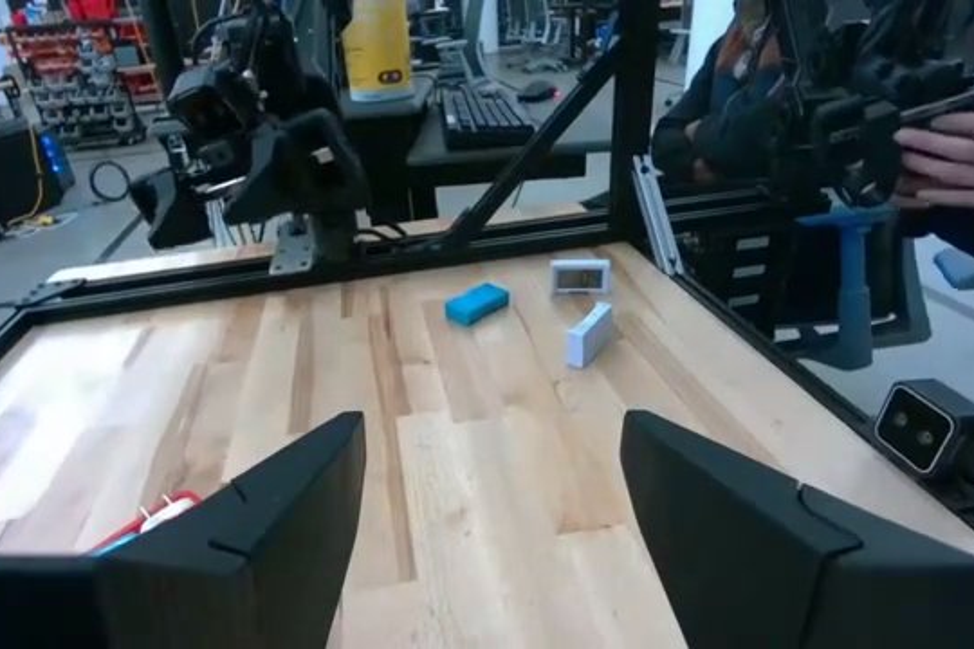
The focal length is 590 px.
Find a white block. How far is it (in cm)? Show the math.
Location: (579, 276)
Edges: (552, 276), (610, 276)
Size in the image = 610 - 552 = 58 px
True size ≈ 6.0 cm
Distance from the camera = focal length · true size / size in the image = 590 · 6.0 / 58 = 61.0 cm
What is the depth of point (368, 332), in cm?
59.4
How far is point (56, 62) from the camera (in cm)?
457.7
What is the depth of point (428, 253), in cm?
71.2
